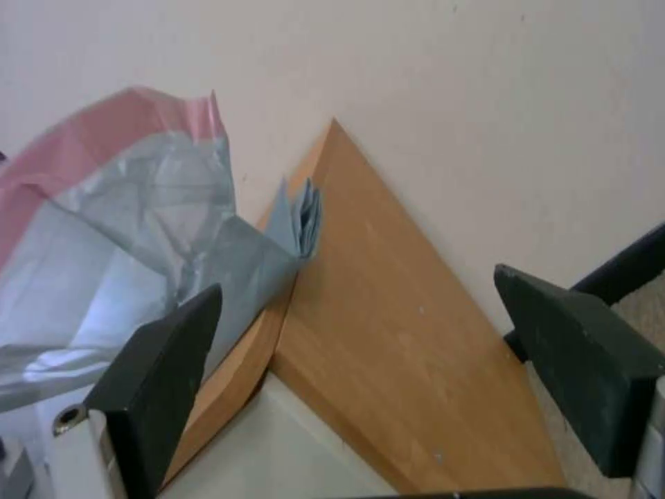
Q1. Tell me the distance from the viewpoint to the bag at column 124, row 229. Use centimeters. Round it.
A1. 22

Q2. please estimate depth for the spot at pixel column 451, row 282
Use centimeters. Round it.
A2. 51

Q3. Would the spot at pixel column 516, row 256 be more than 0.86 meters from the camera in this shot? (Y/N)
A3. N

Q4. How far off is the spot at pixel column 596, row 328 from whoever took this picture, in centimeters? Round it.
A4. 8

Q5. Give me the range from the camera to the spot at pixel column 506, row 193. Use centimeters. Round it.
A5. 49

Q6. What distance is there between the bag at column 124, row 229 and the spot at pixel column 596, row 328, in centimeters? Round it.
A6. 25

